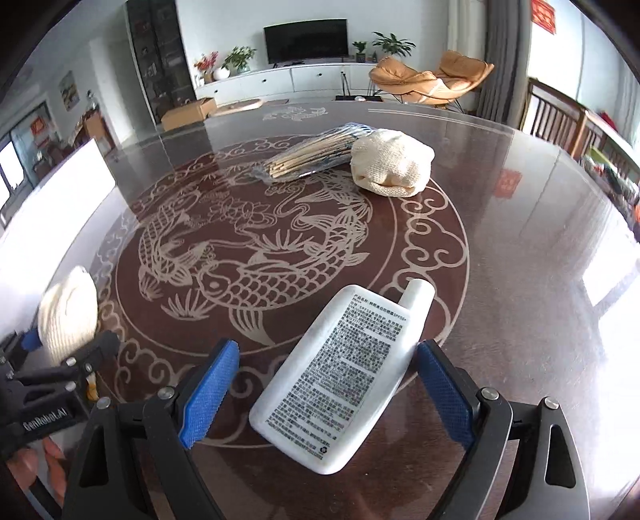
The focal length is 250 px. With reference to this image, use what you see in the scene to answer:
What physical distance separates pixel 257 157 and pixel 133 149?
466 mm

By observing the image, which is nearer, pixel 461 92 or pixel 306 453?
pixel 306 453

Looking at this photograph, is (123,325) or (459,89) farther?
(459,89)

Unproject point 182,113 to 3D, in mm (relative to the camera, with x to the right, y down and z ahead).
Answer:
(-1555, -1771, 1936)

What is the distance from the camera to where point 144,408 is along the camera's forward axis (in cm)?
5.4

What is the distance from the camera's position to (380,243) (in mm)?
160

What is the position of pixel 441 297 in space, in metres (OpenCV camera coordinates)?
(0.069, 0.013, 0.133)

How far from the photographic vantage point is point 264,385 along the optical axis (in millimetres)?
111

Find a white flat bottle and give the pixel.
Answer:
(340, 379)

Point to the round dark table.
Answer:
(520, 248)

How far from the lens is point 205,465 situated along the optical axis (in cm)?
8.4

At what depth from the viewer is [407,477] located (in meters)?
0.078

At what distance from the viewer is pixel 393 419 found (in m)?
0.096

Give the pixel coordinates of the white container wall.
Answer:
(60, 187)

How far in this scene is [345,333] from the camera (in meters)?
0.107

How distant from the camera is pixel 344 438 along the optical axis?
0.079 m

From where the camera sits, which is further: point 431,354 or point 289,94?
point 289,94

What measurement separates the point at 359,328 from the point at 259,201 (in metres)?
0.142

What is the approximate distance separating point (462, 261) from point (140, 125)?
17.569 feet

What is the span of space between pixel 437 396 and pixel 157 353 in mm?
152
